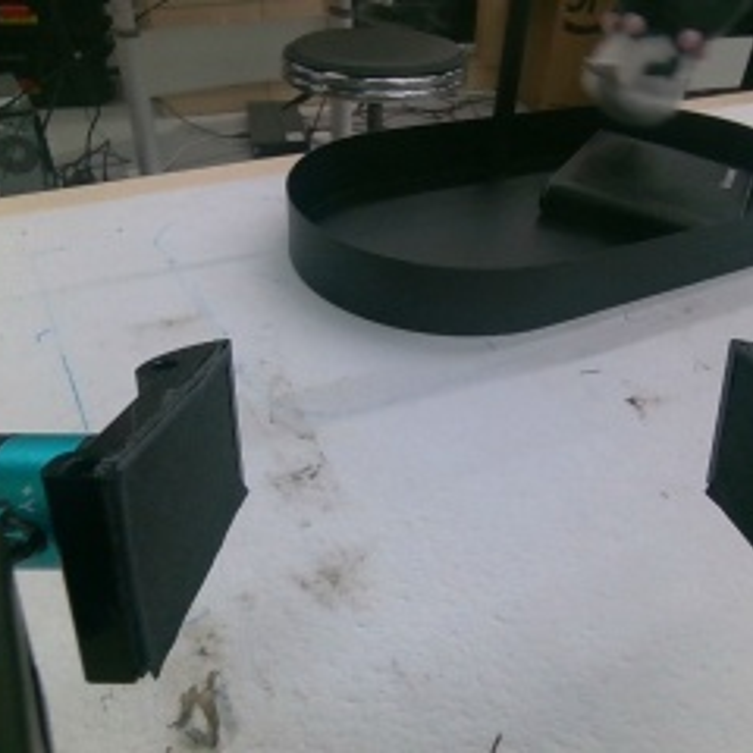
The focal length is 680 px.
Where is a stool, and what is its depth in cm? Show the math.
Pixel: (374, 67)
Endpoints: (287, 78), (462, 78)
Apparent span = 462 - 287 = 175 px
Physical span ~ 30.2 cm
Distance from the camera = focal length * physical span / apparent span = 680 * 30.2 / 175 = 117.3 cm
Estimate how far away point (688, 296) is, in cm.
31.9
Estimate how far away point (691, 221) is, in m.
0.357
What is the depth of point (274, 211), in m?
0.368
